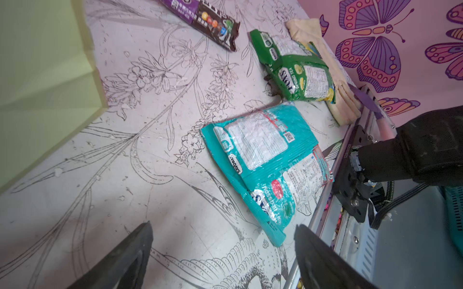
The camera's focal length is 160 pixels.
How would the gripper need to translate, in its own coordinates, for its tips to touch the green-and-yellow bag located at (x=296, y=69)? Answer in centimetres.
Right: 11.1 cm; up: 6.8 cm; forward: 20.7 cm

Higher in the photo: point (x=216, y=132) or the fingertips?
Point (x=216, y=132)

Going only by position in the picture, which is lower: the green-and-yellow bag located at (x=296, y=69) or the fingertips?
The fingertips

